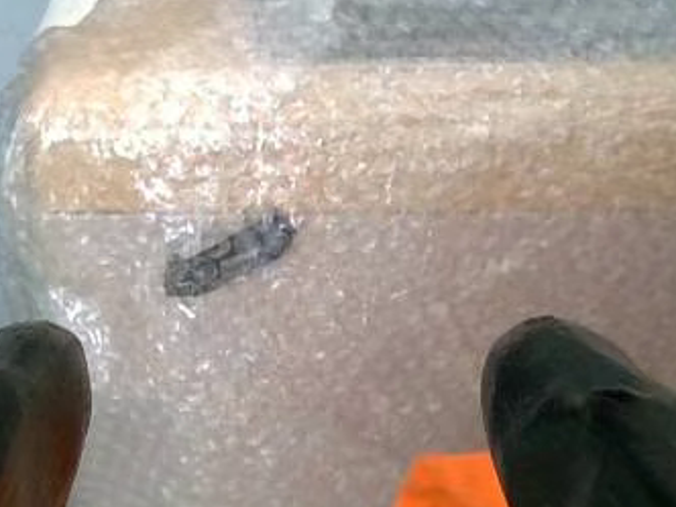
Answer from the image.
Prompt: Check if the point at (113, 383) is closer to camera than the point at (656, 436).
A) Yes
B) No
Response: B

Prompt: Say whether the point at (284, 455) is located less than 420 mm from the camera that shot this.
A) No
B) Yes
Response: B

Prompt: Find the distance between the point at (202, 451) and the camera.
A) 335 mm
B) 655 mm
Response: A

